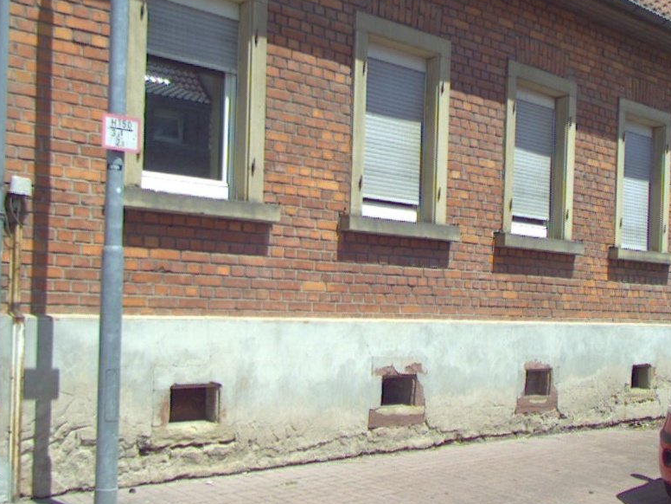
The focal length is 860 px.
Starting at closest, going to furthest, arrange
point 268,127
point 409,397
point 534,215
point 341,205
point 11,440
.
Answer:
point 11,440
point 268,127
point 341,205
point 409,397
point 534,215

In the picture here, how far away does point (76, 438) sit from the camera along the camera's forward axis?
220 inches

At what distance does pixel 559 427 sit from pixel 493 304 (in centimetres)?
165

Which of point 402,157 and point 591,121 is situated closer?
point 402,157

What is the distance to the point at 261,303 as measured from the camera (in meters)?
6.72

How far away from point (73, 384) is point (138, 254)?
1014mm

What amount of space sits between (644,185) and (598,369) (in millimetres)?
2488

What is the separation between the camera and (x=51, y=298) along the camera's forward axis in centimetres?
555

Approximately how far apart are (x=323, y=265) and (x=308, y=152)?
90 centimetres

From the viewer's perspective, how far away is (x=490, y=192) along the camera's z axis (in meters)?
8.63

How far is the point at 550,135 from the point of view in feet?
31.5

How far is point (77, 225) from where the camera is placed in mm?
5685

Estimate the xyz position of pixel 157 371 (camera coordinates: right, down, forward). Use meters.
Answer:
(-1.26, 0.82, 6.00)

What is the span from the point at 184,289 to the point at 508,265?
381 centimetres

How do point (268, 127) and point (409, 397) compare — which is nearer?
point (268, 127)

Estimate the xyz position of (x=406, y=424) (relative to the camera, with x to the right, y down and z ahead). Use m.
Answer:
(0.63, 1.49, 7.67)

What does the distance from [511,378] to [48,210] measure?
199 inches

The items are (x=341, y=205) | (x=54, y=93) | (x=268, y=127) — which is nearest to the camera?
(x=54, y=93)

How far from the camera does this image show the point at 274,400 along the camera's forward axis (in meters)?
6.68

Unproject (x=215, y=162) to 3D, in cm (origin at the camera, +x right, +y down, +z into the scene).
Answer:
(-96, -69, 689)

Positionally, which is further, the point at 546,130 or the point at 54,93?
the point at 546,130

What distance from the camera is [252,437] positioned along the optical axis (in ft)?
21.4

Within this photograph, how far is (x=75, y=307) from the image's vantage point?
5.69 meters
